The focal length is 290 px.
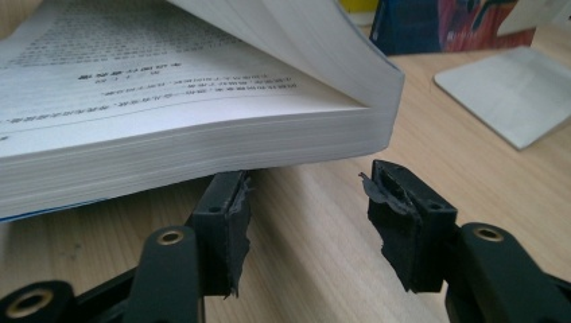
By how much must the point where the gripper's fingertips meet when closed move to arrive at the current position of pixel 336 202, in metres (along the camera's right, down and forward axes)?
(0.019, 0.015, 0.045)

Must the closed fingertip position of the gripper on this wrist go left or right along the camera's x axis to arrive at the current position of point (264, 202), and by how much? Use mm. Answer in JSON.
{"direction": "left", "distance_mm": 19}

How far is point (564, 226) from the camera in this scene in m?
0.160

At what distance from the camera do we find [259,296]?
125 mm

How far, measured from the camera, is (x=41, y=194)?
9.6 centimetres

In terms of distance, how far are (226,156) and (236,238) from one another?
2.7 centimetres

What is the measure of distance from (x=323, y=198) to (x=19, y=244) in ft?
0.469

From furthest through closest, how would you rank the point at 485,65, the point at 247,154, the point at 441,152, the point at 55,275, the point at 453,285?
the point at 485,65 > the point at 441,152 > the point at 55,275 > the point at 247,154 > the point at 453,285

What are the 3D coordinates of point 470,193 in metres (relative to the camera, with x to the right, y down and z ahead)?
(0.107, 0.018, 0.168)

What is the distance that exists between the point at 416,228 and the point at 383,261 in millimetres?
75

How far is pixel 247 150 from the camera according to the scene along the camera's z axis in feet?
0.302

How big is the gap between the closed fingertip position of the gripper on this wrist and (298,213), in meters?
0.044

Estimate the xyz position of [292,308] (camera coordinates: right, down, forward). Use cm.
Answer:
(0.3, 6.2, 12.3)

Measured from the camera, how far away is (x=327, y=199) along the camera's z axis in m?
0.158

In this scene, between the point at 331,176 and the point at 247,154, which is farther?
the point at 331,176

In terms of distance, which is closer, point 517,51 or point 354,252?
point 354,252

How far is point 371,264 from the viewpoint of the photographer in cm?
13.8

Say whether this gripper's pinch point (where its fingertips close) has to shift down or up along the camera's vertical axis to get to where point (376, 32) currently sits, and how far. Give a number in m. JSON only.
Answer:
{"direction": "up", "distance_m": 0.111}

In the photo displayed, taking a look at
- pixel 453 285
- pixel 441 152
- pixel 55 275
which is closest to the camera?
pixel 453 285

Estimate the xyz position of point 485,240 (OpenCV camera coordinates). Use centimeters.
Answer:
(4.3, 1.7, 6.3)

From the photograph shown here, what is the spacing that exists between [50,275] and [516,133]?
0.279 m

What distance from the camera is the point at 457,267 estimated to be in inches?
2.63

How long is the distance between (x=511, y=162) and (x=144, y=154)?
21.1cm

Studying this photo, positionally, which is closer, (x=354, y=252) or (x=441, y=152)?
(x=354, y=252)

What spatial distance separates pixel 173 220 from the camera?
143 millimetres

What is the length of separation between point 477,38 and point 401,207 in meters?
0.263

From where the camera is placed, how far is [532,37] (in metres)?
0.276
